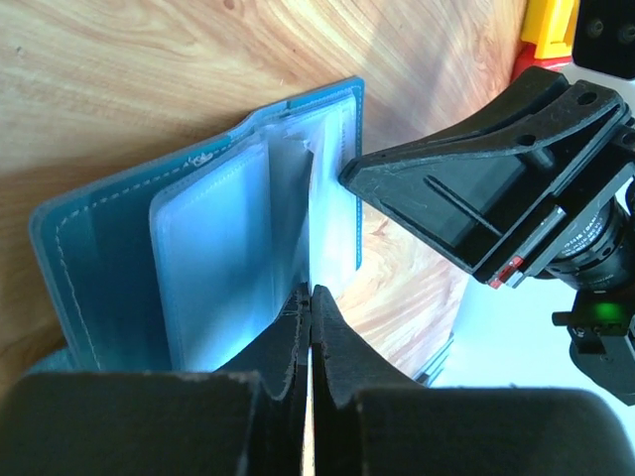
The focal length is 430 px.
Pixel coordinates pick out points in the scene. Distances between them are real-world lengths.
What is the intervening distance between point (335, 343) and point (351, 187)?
0.10 m

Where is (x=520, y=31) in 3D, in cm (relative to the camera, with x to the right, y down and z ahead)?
(22.3, -22.7, 47.1)

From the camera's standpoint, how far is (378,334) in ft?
1.20

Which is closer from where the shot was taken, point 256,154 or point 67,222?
point 67,222

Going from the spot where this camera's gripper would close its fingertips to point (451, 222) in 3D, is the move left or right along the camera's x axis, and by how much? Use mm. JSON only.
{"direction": "right", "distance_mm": 67}

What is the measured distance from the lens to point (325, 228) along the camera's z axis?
18.9 cm

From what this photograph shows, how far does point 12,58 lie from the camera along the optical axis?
8.1cm

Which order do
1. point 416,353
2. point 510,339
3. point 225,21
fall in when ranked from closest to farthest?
point 225,21
point 416,353
point 510,339

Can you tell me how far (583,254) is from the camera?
22.7 centimetres

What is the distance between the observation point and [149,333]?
0.12 meters

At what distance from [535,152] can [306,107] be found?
0.339ft

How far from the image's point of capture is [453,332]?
0.80 m

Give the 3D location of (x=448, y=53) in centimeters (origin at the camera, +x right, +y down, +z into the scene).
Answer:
(9.0, -12.7, 29.4)

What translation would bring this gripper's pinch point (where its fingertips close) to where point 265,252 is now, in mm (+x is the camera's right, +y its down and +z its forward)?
(-16, -14, 0)

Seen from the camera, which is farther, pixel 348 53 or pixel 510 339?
pixel 510 339

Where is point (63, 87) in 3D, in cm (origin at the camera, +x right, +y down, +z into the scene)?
(-5.4, -3.2, 9.1)

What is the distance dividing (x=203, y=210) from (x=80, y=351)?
0.147 ft

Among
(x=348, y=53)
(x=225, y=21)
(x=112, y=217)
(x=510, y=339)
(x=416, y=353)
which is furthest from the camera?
(x=510, y=339)

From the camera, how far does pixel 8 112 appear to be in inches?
3.28

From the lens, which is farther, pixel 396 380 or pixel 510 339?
pixel 510 339

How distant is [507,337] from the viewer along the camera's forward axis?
75.7 centimetres

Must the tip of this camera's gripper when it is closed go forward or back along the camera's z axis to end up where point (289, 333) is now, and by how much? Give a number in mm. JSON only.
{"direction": "back", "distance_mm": 51}

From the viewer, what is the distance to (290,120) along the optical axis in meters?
0.15

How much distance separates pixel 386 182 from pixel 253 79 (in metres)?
0.07

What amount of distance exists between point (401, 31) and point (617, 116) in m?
0.11

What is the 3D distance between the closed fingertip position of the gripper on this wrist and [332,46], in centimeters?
10.0

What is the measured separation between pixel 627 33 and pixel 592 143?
62 millimetres
